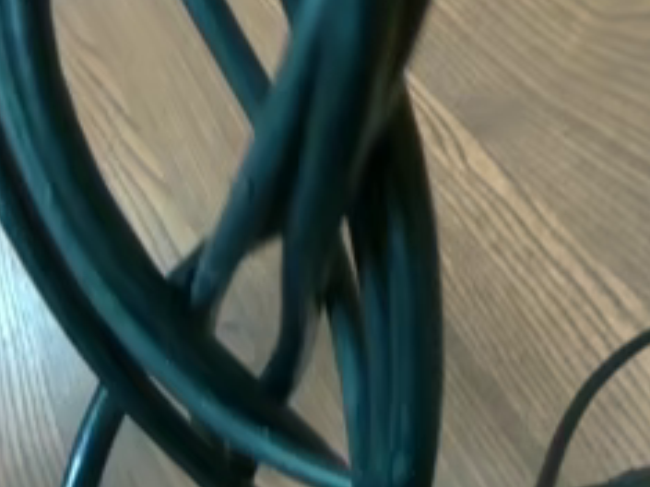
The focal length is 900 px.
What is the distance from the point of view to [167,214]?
566 millimetres

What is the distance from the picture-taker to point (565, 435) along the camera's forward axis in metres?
0.378

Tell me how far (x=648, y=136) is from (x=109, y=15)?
0.453m

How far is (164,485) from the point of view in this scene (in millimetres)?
462

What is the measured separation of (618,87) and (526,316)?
0.135 m

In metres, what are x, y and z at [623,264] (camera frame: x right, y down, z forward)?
(0.138, 0.009, 0.405)

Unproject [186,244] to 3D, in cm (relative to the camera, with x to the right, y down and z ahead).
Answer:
(-8.2, 0.1, 54.4)

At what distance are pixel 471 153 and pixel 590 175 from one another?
0.225ft

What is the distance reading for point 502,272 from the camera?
1.420 feet

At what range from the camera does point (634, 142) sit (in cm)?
43.4

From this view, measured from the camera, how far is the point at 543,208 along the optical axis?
44.0 centimetres

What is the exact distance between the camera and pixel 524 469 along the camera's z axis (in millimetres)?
379

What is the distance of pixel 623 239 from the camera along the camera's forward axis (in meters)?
0.411

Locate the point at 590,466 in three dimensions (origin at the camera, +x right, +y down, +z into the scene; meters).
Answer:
(0.110, 0.092, 0.366)

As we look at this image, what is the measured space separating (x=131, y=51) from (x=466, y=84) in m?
0.287

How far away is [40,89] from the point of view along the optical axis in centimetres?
9.8
